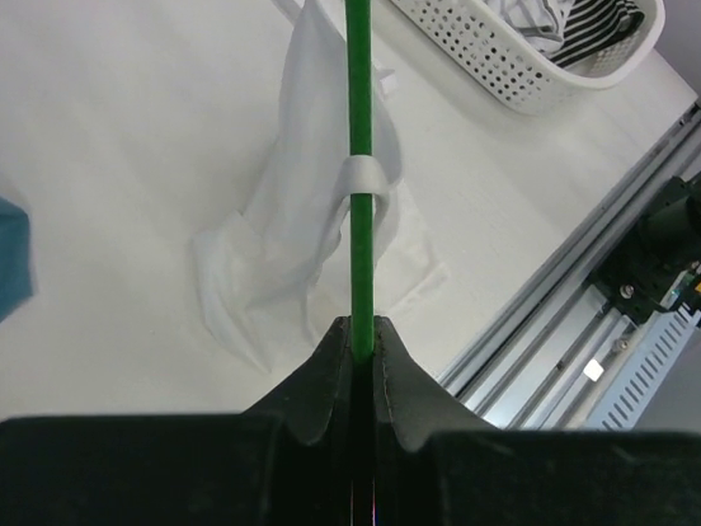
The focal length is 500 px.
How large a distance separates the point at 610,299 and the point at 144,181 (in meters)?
0.437

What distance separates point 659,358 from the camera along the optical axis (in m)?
0.471

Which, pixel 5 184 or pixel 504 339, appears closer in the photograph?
pixel 5 184

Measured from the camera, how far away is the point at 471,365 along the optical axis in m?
0.413

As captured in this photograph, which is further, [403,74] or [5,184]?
[403,74]

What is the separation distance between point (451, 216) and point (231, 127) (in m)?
0.210

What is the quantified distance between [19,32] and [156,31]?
103 millimetres

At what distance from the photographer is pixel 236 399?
350 mm

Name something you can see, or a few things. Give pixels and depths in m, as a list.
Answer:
- basket [480, 36]: 0.468 m

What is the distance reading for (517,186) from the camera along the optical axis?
49.5cm

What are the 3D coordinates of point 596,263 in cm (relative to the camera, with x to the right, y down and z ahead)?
(24.6, 0.1, 49.0)

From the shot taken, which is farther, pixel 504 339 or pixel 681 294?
pixel 681 294

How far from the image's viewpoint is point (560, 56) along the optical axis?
54.6 centimetres

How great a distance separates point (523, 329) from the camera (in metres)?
0.440

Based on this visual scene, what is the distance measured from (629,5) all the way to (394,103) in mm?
295

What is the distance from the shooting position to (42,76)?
15.30 inches

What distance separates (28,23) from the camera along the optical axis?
1.313ft

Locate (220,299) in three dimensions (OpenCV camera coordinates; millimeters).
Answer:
(-97, 27, 370)
